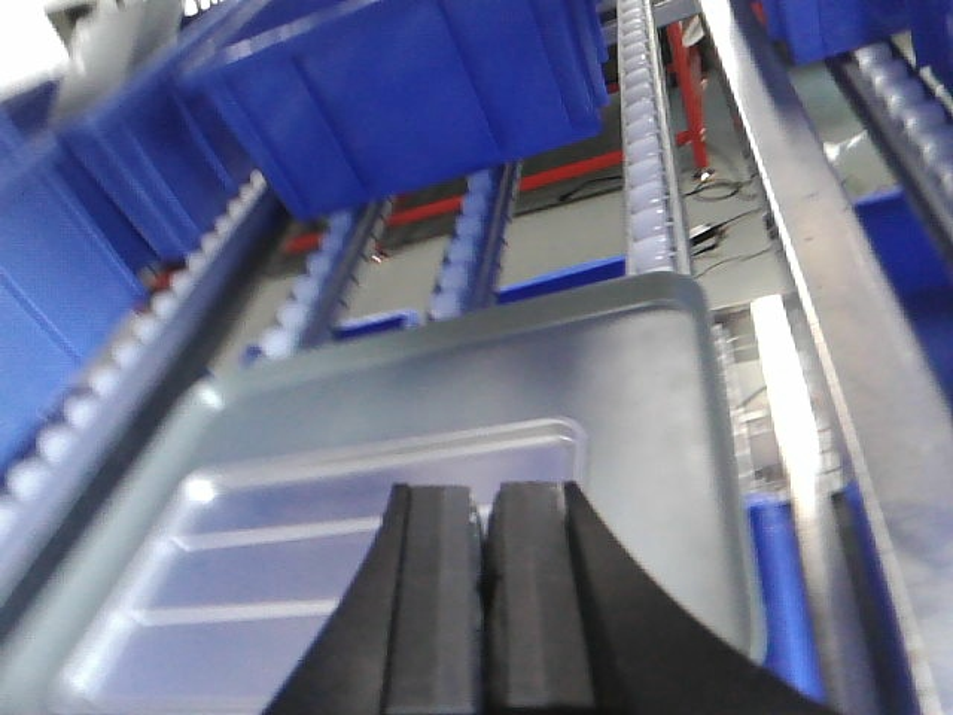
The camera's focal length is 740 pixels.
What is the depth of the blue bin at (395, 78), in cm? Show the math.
Actual size ≈ 33.1 cm
Edge pixels: (230, 126), (591, 23)
Apparent size = √((591 - 230)² + (126 - 23)²) = 375 px
Depth = focal length × actual size / apparent size = 740 × 33.1 / 375 = 65.3 cm
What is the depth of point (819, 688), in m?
0.272
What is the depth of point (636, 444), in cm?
34.7
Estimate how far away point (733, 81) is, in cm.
59.9
